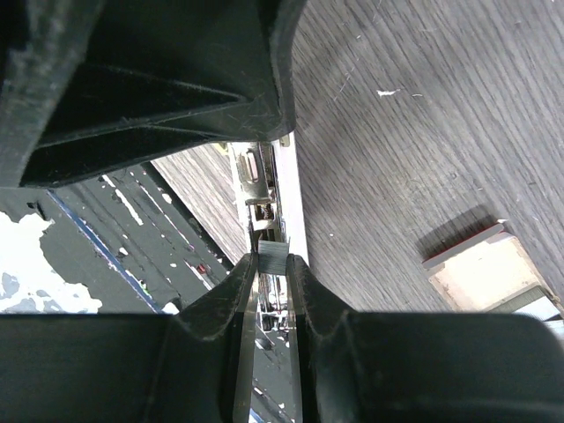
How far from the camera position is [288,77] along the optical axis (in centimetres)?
7.7

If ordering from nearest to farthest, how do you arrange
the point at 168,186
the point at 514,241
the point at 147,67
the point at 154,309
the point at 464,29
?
the point at 147,67, the point at 464,29, the point at 514,241, the point at 168,186, the point at 154,309

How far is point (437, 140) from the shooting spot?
0.488 feet

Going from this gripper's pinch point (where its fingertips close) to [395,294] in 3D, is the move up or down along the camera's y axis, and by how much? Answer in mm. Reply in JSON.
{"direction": "down", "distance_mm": 24}

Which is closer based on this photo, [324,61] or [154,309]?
[324,61]

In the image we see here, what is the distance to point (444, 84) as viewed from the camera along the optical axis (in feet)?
0.46

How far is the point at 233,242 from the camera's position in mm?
192

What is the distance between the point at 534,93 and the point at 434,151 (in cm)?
4.1

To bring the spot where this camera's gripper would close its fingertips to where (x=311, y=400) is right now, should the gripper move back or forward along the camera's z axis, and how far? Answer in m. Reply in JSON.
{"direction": "back", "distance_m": 0.082}

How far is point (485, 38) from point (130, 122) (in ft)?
0.45

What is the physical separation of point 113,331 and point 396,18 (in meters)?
0.15

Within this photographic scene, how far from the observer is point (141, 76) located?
6.1 centimetres

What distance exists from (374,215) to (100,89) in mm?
137

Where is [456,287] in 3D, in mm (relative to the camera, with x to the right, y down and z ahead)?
(91, 37, 174)

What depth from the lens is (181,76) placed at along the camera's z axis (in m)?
0.06

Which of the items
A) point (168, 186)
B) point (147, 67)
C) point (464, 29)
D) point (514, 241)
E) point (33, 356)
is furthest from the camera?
point (168, 186)

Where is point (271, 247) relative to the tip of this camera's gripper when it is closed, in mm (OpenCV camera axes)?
(0, -5, -9)

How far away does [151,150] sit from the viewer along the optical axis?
0.09 m

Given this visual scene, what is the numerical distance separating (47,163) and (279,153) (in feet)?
0.30

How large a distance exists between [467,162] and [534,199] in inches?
1.34

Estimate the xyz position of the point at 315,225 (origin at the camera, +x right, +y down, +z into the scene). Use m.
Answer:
(0.020, 0.005, 0.177)

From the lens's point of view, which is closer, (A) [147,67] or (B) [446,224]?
(A) [147,67]

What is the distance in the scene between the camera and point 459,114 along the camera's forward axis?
0.14 m

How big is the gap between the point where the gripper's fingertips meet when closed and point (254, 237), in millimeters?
11

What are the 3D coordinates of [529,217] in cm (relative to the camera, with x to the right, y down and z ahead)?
(11.3, 0.1, 15.4)

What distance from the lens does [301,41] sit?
0.14 m

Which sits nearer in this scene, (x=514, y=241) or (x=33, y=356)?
(x=33, y=356)
